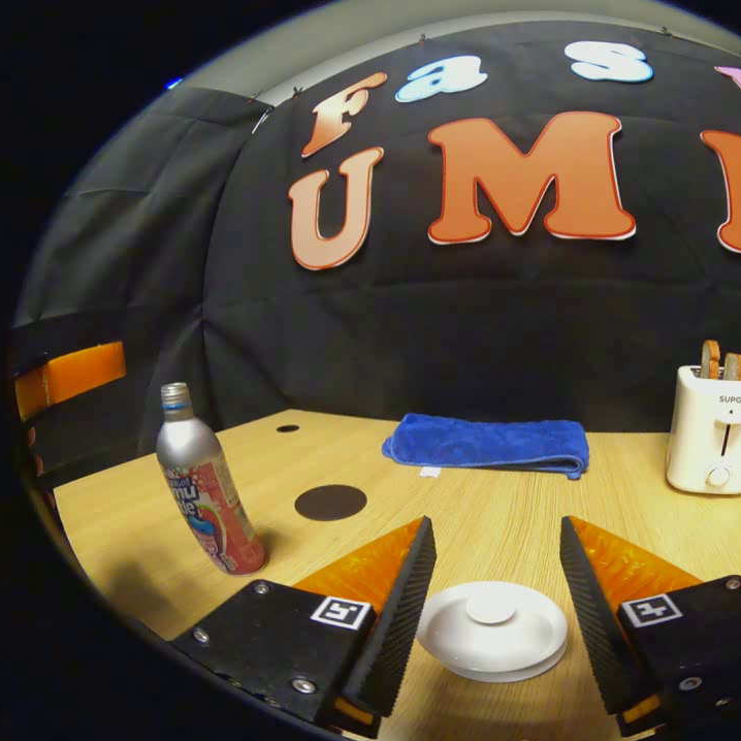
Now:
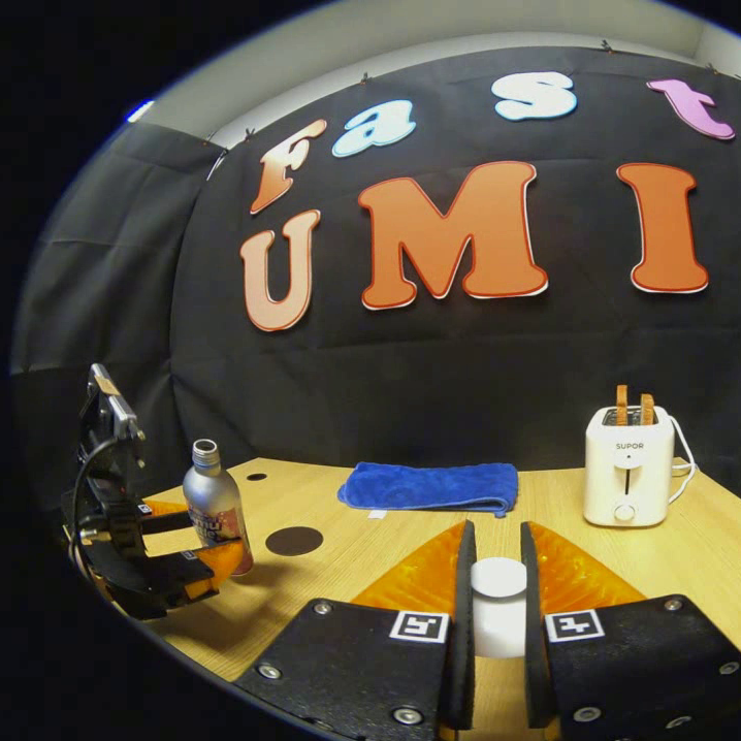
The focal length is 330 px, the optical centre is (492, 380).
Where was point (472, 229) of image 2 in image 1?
[555, 169]
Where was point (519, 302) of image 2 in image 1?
[603, 247]
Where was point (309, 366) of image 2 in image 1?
[359, 307]
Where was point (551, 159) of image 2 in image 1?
[634, 116]
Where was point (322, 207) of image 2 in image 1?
[385, 146]
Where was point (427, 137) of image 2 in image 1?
[501, 87]
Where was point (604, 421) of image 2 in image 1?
[695, 375]
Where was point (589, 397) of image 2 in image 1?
[664, 357]
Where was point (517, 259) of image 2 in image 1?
[604, 202]
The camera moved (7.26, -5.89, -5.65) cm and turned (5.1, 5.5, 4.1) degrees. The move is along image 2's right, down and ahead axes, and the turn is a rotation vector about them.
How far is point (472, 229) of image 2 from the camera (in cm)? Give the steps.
Match in image 1: (555, 169)
Lens distortion: too large to triangulate
Depth by eye ≈ 55.7 cm
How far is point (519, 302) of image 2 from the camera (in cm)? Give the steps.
Match in image 1: (603, 247)
Lens distortion: too large to triangulate
Depth by eye ≈ 57.5 cm
